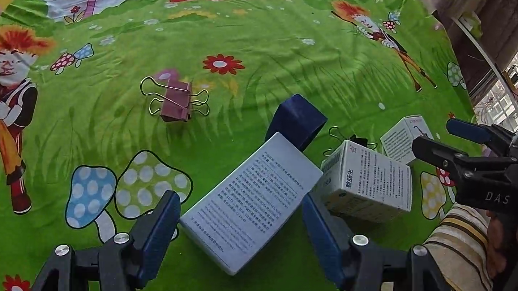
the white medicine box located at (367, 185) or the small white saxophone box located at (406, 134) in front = The white medicine box
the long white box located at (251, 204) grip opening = 4 centimetres
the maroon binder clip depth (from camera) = 16 centimetres
